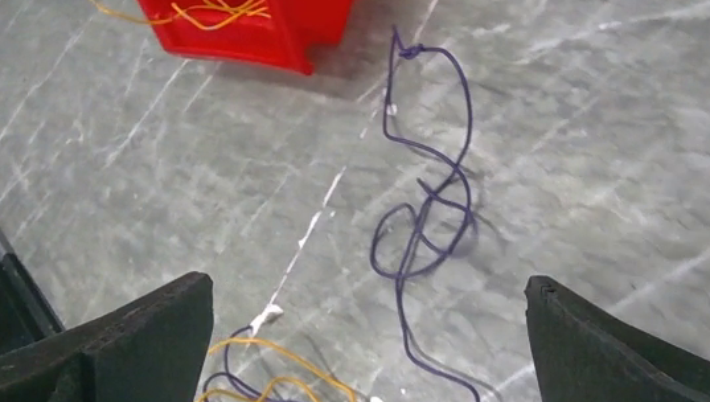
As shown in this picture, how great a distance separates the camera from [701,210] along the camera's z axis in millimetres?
202

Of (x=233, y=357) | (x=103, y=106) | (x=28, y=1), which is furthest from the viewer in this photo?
(x=28, y=1)

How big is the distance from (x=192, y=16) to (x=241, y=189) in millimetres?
100

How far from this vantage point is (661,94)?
21.6cm

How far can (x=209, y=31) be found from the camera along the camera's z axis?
320 millimetres

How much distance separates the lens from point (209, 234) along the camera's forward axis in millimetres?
354

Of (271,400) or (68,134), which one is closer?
(271,400)

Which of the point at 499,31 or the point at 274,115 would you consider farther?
the point at 274,115

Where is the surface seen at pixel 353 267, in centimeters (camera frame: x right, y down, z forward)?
(0.0, 3.3, 28.7)

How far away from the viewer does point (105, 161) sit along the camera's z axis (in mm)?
435

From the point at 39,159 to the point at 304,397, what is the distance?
1.119 ft

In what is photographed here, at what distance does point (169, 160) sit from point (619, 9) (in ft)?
0.935

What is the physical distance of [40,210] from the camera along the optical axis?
479 mm

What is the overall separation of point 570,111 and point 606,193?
1.51 inches

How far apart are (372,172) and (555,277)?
0.348ft

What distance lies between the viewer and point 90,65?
470 mm

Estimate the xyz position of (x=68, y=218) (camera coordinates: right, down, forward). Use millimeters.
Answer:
(-220, 14, 452)

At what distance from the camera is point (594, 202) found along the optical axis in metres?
0.224

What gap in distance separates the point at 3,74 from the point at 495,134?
1.670 ft

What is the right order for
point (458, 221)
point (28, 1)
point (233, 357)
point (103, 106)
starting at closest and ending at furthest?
point (458, 221) < point (233, 357) < point (103, 106) < point (28, 1)

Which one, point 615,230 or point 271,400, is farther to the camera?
point 271,400

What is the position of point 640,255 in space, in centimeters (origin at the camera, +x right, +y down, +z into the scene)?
(10.9, 2.1, 21.1)

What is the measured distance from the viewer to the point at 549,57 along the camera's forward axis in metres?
0.246
